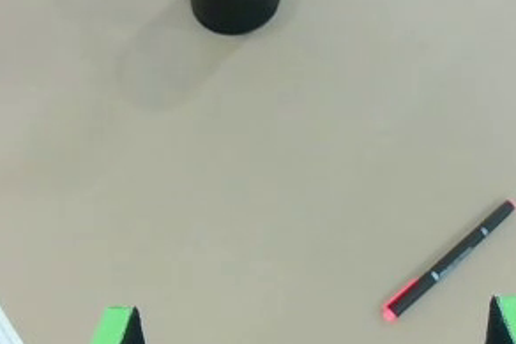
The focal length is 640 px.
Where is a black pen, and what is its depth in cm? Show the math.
Position in the image: (409, 295)
Edges: (383, 317), (514, 203)
Apparent span = √((514 − 383)² + (317 − 203)²) = 174 px
Actual span ≈ 13.5 cm
Depth = focal length × actual span / apparent span = 640 × 13.5 / 174 = 49.7 cm
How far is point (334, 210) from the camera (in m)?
0.500
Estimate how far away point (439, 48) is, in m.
0.543
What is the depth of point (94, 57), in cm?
55.8
